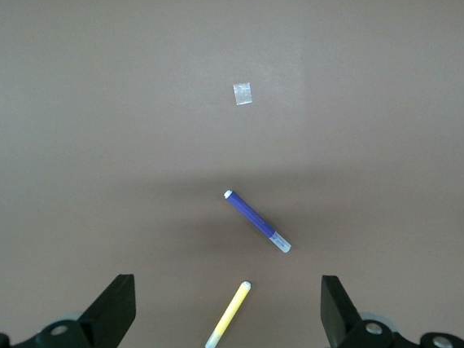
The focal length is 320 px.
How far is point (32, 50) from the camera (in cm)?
45.6
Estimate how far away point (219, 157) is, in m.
0.478
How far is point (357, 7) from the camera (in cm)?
45.0
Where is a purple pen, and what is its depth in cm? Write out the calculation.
Position in the image: (232, 196)
Edge pixels: (226, 191), (288, 250)
Size in pixels = √((288 − 226)² + (250 − 191)²) = 86 px
True size ≈ 13.4 cm
Depth = focal length × true size ÷ size in pixels = 320 × 13.4 ÷ 86 = 49.9 cm
